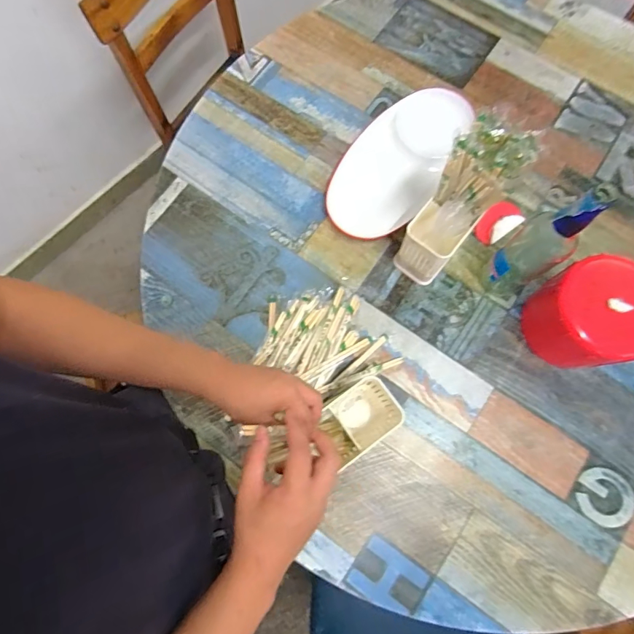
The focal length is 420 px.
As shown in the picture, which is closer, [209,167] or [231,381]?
[231,381]

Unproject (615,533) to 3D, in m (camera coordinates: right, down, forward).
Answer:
(0.437, 0.317, 0.625)

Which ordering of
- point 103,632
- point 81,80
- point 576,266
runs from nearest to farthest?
point 103,632
point 576,266
point 81,80

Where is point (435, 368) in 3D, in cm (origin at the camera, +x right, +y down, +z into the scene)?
(19.1, 8.3, 68.5)

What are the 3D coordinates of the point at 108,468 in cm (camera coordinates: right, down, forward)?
(-20.5, 15.0, 41.9)

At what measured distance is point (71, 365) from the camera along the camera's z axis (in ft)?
1.315

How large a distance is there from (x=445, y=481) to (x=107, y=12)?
102.3 cm

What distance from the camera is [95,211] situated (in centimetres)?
148.0

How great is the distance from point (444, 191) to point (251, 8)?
1.454 metres

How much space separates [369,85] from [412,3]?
0.217m

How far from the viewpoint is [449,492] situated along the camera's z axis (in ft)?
2.104

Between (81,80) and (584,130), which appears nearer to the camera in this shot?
(584,130)

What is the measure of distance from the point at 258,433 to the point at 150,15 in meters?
1.095

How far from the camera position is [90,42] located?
1121 mm

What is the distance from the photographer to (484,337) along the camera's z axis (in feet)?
2.289

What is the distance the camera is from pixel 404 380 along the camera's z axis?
2.237 ft

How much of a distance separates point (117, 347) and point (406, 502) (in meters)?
0.468

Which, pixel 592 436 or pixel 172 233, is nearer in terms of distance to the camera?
pixel 592 436

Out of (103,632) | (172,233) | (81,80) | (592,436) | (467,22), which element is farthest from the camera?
(81,80)

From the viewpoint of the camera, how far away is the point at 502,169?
52.0cm

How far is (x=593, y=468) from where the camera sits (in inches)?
25.51

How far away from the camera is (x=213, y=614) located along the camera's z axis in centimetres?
35.4

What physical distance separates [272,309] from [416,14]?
677mm
